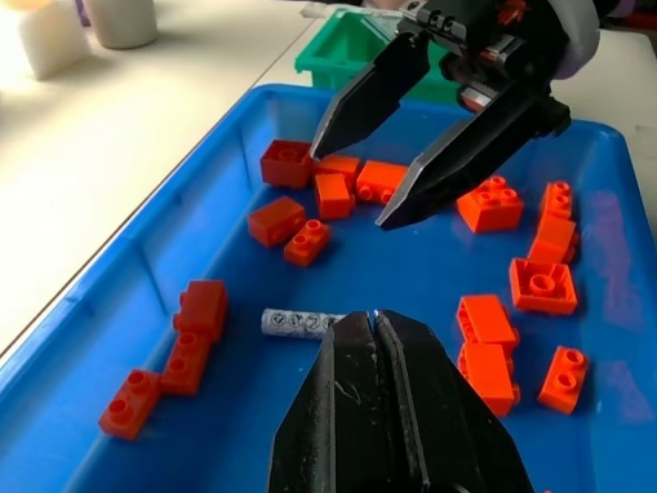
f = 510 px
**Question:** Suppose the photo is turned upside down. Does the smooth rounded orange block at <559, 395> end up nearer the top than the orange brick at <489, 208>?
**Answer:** yes

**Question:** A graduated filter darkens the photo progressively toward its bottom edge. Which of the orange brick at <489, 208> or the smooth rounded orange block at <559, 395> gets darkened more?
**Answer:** the smooth rounded orange block

